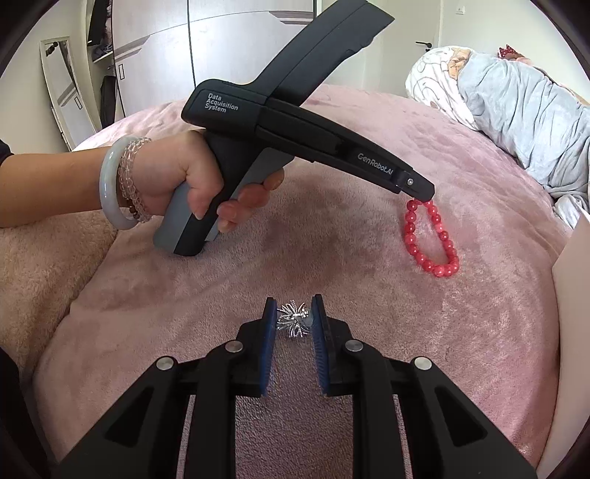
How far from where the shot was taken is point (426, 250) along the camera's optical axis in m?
0.18

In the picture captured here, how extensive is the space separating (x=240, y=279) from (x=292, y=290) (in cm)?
3.7

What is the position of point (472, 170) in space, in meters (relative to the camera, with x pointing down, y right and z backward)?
(-0.150, 0.359, -0.334)

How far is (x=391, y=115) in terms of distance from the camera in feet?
1.57

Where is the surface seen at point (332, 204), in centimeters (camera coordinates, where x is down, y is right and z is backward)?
(-3.9, 3.6, -21.5)

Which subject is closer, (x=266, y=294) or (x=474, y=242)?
(x=266, y=294)

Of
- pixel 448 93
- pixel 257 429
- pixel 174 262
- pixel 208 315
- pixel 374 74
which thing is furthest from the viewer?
pixel 374 74

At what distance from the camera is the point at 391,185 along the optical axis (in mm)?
119

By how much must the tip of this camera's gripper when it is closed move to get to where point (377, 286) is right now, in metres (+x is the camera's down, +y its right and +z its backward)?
(-0.007, 0.057, -0.021)

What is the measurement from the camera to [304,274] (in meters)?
0.16

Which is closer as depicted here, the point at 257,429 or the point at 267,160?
the point at 257,429

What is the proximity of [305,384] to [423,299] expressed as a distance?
9.9 cm

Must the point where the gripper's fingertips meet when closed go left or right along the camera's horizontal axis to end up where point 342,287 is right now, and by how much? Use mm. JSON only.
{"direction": "right", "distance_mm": 31}

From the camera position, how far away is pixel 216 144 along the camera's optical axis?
0.394ft

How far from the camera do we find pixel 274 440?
0.261 ft

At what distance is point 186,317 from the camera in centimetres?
13.0

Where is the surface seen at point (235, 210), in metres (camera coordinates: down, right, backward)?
(-0.024, -0.040, -0.149)

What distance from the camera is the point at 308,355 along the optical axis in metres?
0.11

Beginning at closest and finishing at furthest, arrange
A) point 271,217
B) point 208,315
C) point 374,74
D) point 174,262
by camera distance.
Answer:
1. point 208,315
2. point 174,262
3. point 271,217
4. point 374,74

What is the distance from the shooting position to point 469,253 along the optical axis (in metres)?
0.17

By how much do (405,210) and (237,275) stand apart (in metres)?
0.17

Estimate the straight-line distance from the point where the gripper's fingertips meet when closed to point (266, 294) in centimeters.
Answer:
2.5

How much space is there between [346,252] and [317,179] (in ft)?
0.35

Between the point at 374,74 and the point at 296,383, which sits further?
the point at 374,74

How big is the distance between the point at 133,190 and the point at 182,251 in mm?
61

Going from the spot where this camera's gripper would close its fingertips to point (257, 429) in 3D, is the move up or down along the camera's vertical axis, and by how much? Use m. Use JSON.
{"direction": "down", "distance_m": 0.055}

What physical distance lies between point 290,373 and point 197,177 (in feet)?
0.40
